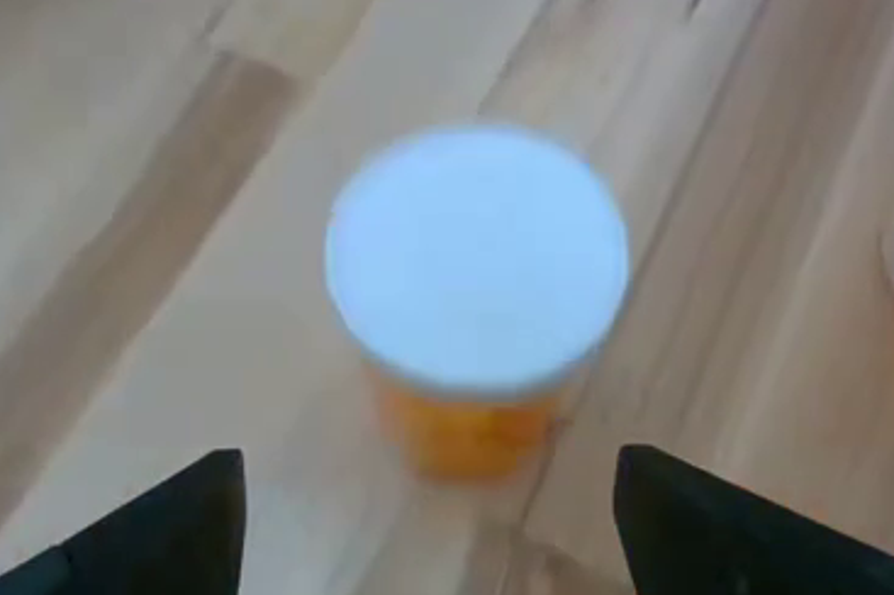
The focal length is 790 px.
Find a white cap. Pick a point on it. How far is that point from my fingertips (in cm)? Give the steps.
Where the fingertips would meet: pixel (440, 485), depth ≈ 11.0 cm
White cap: pixel (476, 228), depth ≈ 12.3 cm
Forward = object depth - fingertip depth = 12.3 - 11.0 = 1.3 cm
Right of the fingertips ≈ 0.7 cm
Down from the fingertips ≈ -3.8 cm
Distance = √(forward² + right² + down²) = √(1.3² + 0.7² + (-3.8)²) = 4.1 cm
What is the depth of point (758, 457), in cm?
17.2
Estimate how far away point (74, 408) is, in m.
0.191
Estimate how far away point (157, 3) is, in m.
0.244
